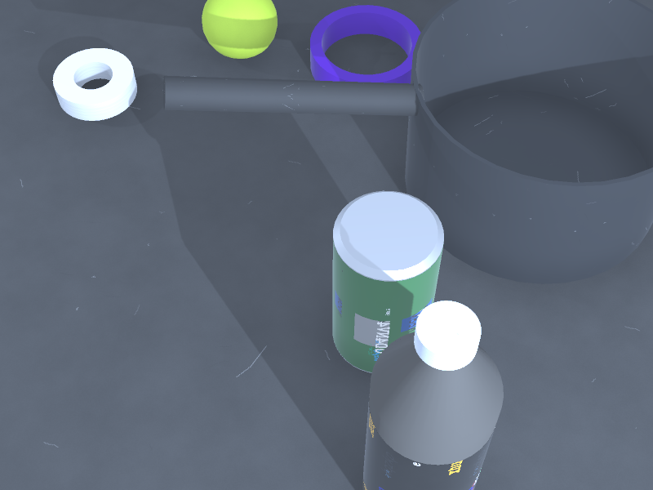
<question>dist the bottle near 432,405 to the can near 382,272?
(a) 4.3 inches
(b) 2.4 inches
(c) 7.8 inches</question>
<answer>(a) 4.3 inches</answer>
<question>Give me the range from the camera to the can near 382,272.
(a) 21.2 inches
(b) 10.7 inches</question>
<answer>(a) 21.2 inches</answer>
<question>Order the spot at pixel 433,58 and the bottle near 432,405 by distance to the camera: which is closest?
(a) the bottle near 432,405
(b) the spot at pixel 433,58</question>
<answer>(a) the bottle near 432,405</answer>
